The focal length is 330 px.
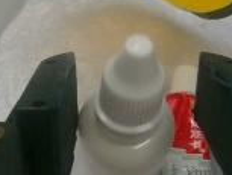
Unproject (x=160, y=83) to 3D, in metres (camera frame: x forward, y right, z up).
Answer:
(0.090, 0.012, 0.001)

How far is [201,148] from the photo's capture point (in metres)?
0.14

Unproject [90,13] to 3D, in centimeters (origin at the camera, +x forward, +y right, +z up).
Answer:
(18.7, -1.4, 4.2)

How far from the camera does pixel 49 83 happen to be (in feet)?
0.30

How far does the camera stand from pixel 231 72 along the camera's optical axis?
0.10 meters

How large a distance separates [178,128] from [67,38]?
77mm

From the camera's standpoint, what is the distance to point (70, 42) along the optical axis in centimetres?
17.5

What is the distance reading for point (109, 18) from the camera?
18.5 centimetres

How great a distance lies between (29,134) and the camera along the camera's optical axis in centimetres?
7.8

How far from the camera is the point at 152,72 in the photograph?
86 mm

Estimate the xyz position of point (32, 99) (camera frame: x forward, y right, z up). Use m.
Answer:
(0.081, -0.021, -0.003)

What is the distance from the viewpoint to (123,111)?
90 mm

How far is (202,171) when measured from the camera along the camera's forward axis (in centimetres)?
13.3

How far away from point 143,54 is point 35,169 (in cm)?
3.9

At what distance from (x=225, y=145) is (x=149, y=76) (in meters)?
0.03
